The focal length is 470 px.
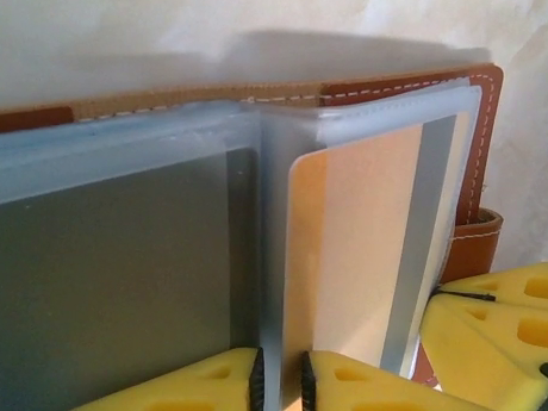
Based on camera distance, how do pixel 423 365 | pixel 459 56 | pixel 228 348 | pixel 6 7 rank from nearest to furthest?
1. pixel 6 7
2. pixel 228 348
3. pixel 459 56
4. pixel 423 365

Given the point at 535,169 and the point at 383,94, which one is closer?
the point at 383,94

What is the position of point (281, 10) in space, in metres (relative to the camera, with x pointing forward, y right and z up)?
(0.083, 0.001, 0.035)

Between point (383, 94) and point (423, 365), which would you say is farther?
point (423, 365)

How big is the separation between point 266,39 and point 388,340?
76mm

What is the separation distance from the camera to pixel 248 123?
7.1cm

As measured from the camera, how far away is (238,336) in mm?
85

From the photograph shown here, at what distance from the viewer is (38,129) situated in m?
0.066

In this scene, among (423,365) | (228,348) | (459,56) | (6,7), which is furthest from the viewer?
(423,365)

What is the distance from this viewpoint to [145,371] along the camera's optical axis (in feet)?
0.247

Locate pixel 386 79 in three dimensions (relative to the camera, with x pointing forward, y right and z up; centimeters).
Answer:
(9.9, 2.4, 2.7)

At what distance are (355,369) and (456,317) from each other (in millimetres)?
47

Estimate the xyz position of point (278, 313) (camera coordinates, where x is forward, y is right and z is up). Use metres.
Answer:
(0.081, 0.001, -0.019)

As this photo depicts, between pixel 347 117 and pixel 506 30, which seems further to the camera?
pixel 506 30

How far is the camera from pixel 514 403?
99mm

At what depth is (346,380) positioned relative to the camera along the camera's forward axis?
7.7 centimetres

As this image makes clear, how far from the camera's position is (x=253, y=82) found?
0.085m

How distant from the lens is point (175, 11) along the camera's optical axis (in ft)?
0.241

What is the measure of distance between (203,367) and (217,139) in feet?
0.128

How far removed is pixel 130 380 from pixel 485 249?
0.324ft

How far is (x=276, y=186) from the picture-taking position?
0.073 meters

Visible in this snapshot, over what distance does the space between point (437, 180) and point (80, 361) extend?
0.250 feet
